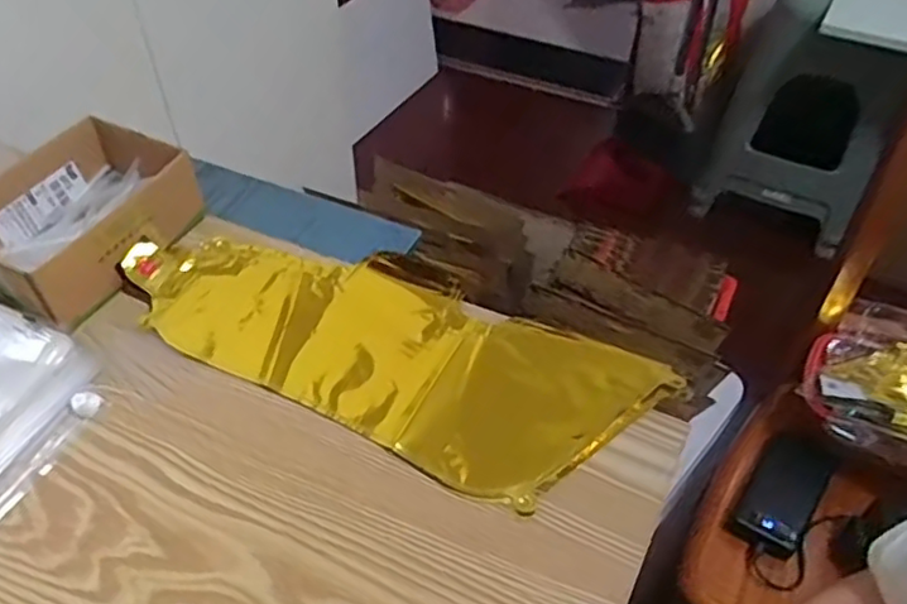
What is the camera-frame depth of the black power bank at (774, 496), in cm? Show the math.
Edges: (810, 437), (754, 546)
True size across the line of sight: about 13.9 cm
Size in pixels = sqrt((810 - 754)^2 + (546 - 437)^2) = 123 px
Focal length: about 730 px
Depth = focal length * true size / size in pixels = 730 * 13.9 / 123 = 82.5 cm
